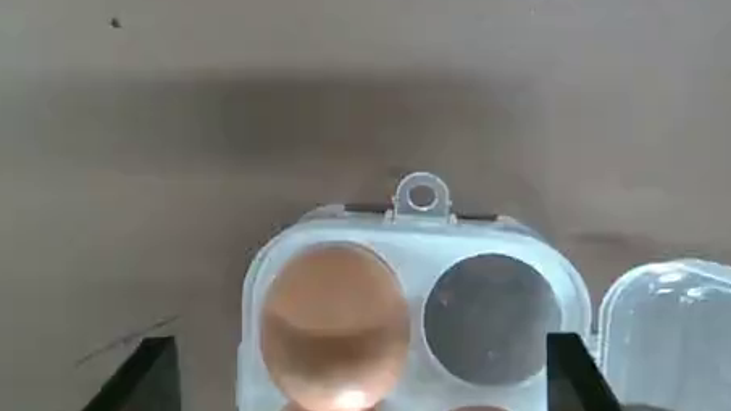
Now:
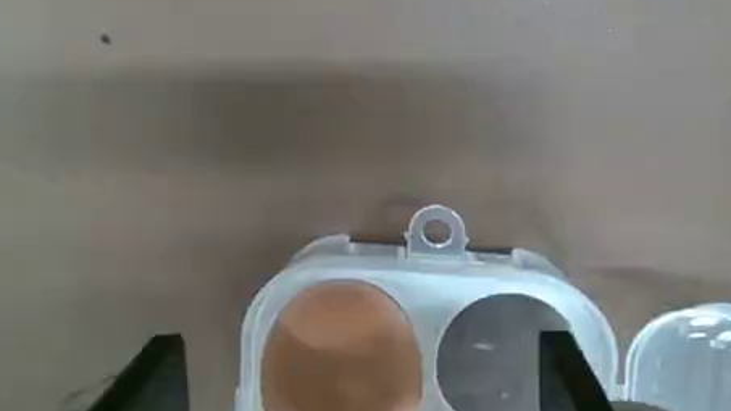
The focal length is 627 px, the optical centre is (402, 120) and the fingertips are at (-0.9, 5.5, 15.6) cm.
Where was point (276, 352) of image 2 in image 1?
[275, 309]
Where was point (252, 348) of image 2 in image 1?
[253, 307]
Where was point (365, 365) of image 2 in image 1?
[356, 320]
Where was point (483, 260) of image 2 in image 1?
[466, 223]
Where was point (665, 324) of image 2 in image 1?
[635, 279]
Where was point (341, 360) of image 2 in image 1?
[334, 316]
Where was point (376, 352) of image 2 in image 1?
[366, 308]
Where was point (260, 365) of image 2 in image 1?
[260, 322]
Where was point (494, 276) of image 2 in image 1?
[476, 237]
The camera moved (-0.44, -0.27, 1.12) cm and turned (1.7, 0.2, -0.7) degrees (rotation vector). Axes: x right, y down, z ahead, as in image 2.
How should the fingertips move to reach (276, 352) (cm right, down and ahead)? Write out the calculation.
Same point in image 1: (275, 309)
Lens distortion: small
With the camera's turn undone = (275, 309) rotated by (-1.7, -0.2, 0.7) degrees = (269, 328)
Disparity in y = 328 - 352 = -24 px
Pixels from centre = 328 - 120 = 208 px
Depth = (focal length * move down - pixels from centre * move ahead) / disparity = (627 * (-0.27) - 208 * 1.12) / (-24) = (-169.29 - 232.96) / (-24) = -402.25 / (-24) = 16.8 cm
Right of the camera = (x - centre x) * depth / focal length = (276 - 402) * 16.8 / 627 = -3.4 cm
Down from the camera = (y - centre y) * depth / focal length = (352 - 120) * 16.8 / 627 = 6.2 cm
Offset = (right, down, depth) - fingertips = (-3.4, 6.2, 16.8) - (-0.9, 5.5, 15.6) = (-2.5, 0.7, 1.2) cm
Between the fingers? maybe
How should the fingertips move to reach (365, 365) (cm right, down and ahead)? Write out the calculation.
Same point in image 1: (356, 320)
Lens distortion: small
With the camera's turn undone = (356, 320) rotated by (-1.7, -0.2, 0.7) degrees = (351, 340)
Disparity in y = 340 - 365 = -25 px
Pixels from centre = 340 - 120 = 220 px
Depth = (focal length * move down - pixels from centre * move ahead) / disparity = (627 * (-0.27) - 220 * 1.12) / (-25) = (-169.29 - 246.4) / (-25) = -415.69 / (-25) = 16.6 cm
Right of the camera = (x - centre x) * depth / focal length = (365 - 402) * 16.6 / 627 = -1.0 cm
Down from the camera = (y - centre y) * depth / focal length = (365 - 120) * 16.6 / 627 = 6.5 cm
Offset = (right, down, depth) - fingertips = (-1.0, 6.5, 16.6) - (-0.9, 5.5, 15.6) = (-0.1, 1.0, 1.0) cm
Between the fingers? maybe
